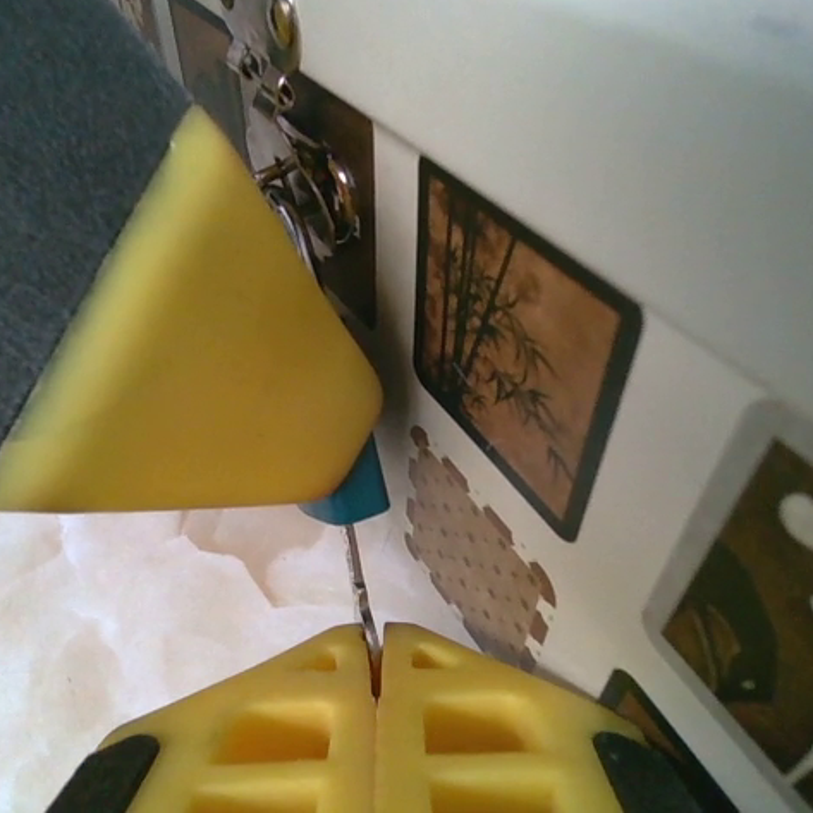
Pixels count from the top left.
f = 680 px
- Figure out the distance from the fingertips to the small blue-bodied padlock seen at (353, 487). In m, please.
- 0.028 m
